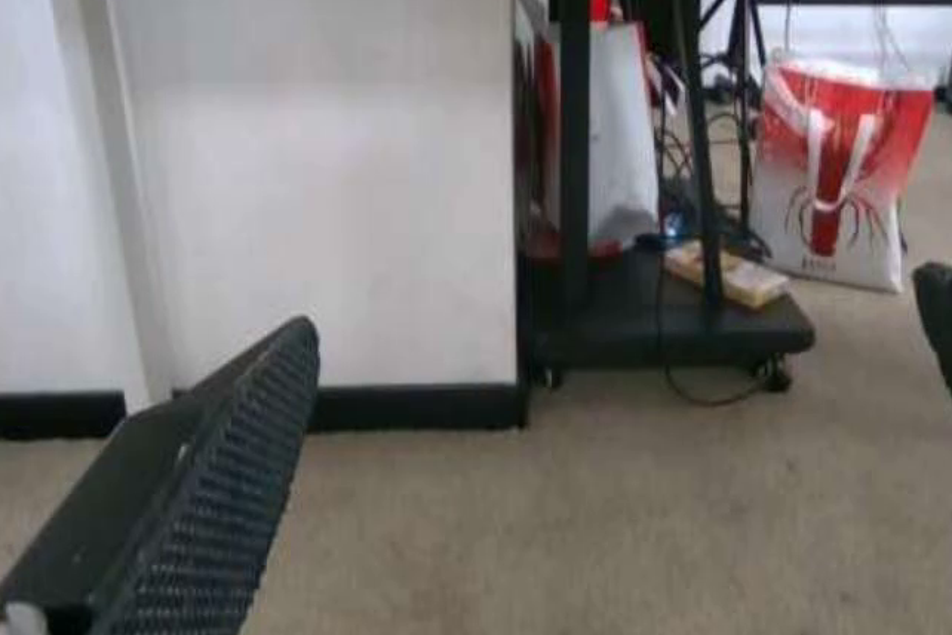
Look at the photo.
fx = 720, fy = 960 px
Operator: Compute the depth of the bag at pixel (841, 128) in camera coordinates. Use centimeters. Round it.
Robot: ~127cm.
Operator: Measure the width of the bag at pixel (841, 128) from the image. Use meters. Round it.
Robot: ~0.25m.
